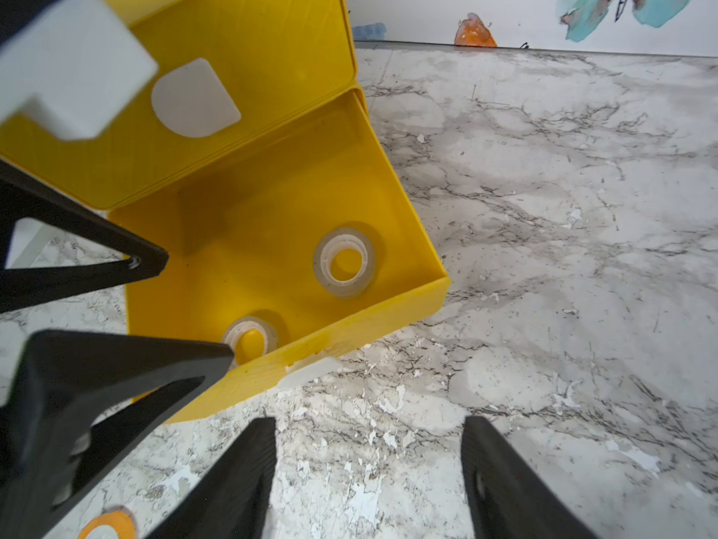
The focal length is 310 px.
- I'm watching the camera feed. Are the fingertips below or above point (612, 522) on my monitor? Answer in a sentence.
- In the camera image, the fingertips are above point (612, 522).
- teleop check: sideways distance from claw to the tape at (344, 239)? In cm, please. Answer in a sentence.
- Centering the tool tip on the tape at (344, 239) calls for a sideways translation of 1.3 cm left.
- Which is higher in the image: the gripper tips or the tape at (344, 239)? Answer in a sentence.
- The tape at (344, 239) is higher in the image.
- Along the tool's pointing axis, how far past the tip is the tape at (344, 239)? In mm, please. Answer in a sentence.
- The fingertips would come level with the tape at (344, 239) after a forward move of 147 mm.
